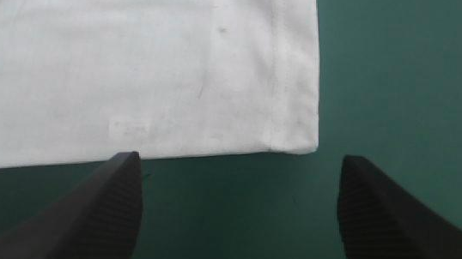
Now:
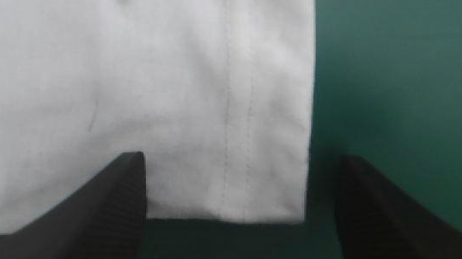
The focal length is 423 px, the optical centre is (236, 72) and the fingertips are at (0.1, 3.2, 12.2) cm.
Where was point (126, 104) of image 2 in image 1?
[219, 83]
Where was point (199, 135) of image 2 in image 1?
[257, 103]
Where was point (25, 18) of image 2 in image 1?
[173, 38]
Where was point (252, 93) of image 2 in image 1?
[287, 78]
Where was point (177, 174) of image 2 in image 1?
[244, 125]
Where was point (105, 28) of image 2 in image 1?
[212, 44]
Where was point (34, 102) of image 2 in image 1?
[172, 80]
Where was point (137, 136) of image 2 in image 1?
[223, 102]
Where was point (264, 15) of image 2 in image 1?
[293, 38]
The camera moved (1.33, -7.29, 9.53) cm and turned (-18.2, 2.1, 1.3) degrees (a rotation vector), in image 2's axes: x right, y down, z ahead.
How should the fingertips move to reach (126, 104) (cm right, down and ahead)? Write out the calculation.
Same point in image 1: (219, 83)
Lens distortion: small
Without the rotation = (219, 83) rotated by (18.2, -2.1, -1.3) degrees = (201, -55)
Shift in y = -55 - 104 = -159 px
Pixels from centre = -55 - 72 = -127 px
Depth = (focal length * move down - pixels from centre * move ahead) / shift = (423 * (-7.29) - (-127) * 9.53) / (-159) = (-3083.67 - (-1210.31)) / (-159) = -1873.36 / (-159) = 11.8 cm
Right of the camera = (x - centre x) * depth / focal length = (126 - 236) * 11.8 / 423 = -3.1 cm
Down from the camera = (y - centre y) * depth / focal length = (104 - 72) * 11.8 / 423 = 0.9 cm
From the fingertips = (right, down, depth) - fingertips = (-3.1, 0.9, 11.8) - (0.1, 3.2, 12.2) = (-3.2, -2.3, -0.4) cm
If I closed now, would that point be between the fingertips? no
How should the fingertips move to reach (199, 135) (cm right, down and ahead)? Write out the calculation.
Same point in image 1: (257, 103)
Lens distortion: small
Without the rotation = (257, 103) rotated by (18.2, -2.1, -1.3) degrees = (241, -34)
Shift in y = -34 - 135 = -169 px
Pixels from centre = -34 - 72 = -106 px
Depth = (focal length * move down - pixels from centre * move ahead) / shift = (423 * (-7.29) - (-106) * 9.53) / (-169) = (-3083.67 - (-1010.18)) / (-169) = -2073.49 / (-169) = 12.3 cm
Right of the camera = (x - centre x) * depth / focal length = (199 - 236) * 12.3 / 423 = -1.1 cm
Down from the camera = (y - centre y) * depth / focal length = (135 - 72) * 12.3 / 423 = 1.8 cm
From the fingertips = (right, down, depth) - fingertips = (-1.1, 1.8, 12.3) - (0.1, 3.2, 12.2) = (-1.2, -1.4, 0.1) cm
If I closed now, would that point be between the fingertips? maybe
